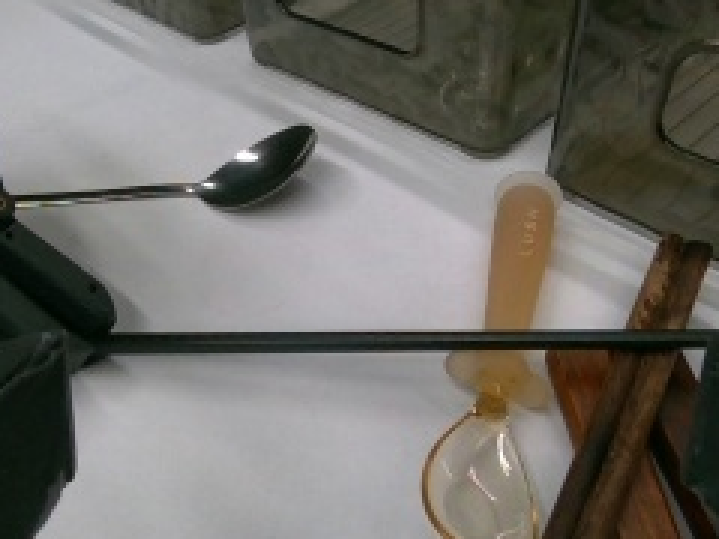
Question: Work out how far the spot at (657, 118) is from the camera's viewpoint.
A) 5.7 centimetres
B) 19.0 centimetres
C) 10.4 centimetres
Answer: B)

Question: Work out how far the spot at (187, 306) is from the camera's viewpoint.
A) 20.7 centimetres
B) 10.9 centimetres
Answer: A)

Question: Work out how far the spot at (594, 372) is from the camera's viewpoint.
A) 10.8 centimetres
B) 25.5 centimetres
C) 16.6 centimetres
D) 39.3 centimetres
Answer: C)

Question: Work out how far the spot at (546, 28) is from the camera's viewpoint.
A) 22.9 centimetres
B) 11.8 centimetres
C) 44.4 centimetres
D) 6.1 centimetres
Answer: A)

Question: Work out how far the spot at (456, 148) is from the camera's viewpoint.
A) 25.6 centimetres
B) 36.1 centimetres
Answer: A)

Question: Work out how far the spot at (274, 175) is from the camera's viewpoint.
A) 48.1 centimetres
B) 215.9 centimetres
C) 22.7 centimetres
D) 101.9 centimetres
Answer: C)

